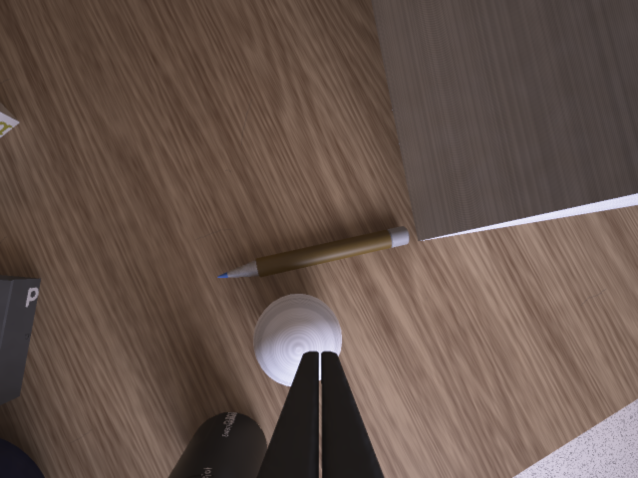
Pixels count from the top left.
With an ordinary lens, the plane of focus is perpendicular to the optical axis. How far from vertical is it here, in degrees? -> 83 degrees.
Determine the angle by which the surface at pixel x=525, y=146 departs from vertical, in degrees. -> 0 degrees.
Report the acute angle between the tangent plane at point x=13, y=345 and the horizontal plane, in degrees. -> 90 degrees.
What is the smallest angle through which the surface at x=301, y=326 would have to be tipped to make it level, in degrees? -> 26 degrees.
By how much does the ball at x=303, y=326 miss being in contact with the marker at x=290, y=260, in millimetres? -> 19 mm.
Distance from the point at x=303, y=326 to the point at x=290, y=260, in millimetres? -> 56 mm.
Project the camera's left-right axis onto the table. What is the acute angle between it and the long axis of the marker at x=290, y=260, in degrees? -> 13 degrees.
